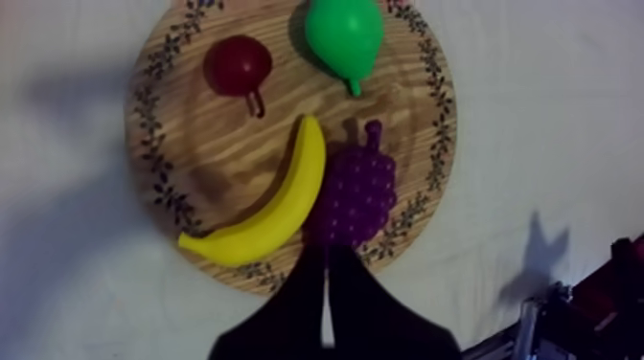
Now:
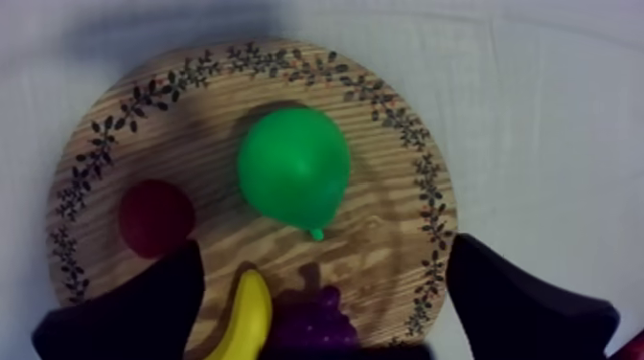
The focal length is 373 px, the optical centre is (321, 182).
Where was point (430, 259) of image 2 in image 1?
[439, 121]
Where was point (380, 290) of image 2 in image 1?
[404, 147]
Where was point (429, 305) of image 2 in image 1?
[443, 163]
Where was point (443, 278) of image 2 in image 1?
[450, 138]
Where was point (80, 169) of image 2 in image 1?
[172, 37]
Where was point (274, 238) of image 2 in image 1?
[323, 95]
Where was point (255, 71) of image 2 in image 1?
out of view
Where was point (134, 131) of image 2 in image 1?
[221, 9]
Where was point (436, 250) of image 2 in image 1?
[442, 113]
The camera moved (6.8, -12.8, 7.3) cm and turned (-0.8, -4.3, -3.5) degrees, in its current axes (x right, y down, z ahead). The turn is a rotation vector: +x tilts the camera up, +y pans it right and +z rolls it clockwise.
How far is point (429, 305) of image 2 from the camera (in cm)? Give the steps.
Same point in image 1: (443, 163)
Lens distortion: too large to triangulate
Depth: about 30.7 cm
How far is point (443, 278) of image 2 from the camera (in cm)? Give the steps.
Same point in image 1: (450, 138)
Lens distortion: too large to triangulate
Depth: about 30.5 cm
